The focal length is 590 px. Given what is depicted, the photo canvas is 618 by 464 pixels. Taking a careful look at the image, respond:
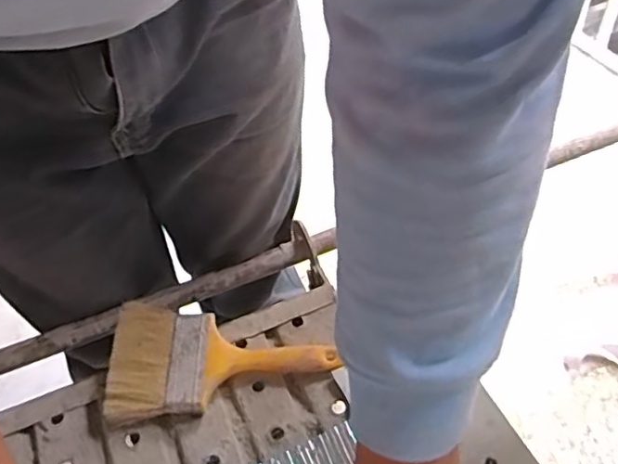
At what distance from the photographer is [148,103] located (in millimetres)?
432

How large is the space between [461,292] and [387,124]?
0.081 m

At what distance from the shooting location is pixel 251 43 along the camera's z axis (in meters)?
0.453

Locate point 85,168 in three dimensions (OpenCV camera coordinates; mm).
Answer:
(-176, -50, 471)

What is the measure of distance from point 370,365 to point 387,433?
0.123ft

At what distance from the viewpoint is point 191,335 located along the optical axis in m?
0.557

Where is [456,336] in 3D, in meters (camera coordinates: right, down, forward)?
(0.067, 0.048, 0.269)

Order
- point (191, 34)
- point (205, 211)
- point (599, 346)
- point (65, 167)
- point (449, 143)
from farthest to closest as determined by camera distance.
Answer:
point (599, 346) > point (205, 211) > point (65, 167) > point (191, 34) > point (449, 143)

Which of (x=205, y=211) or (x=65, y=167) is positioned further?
(x=205, y=211)

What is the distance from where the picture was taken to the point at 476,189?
0.235 m

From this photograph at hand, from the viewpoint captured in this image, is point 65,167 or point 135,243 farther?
point 135,243

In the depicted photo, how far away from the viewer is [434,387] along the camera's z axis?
27.9 centimetres

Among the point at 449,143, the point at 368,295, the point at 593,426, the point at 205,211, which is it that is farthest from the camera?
the point at 593,426

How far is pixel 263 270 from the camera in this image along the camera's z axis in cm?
64.4

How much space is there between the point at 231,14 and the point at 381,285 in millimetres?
266

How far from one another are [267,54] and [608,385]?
0.931 meters

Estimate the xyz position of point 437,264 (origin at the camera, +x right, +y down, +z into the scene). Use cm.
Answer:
(5.5, 1.4, 25.2)

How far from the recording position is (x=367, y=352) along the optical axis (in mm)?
280

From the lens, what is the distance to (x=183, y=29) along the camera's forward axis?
41.6 centimetres

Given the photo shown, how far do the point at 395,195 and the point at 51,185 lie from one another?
0.325m

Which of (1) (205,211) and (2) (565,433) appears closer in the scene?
(1) (205,211)

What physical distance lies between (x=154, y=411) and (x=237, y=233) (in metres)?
0.186

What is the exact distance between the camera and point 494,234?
247mm
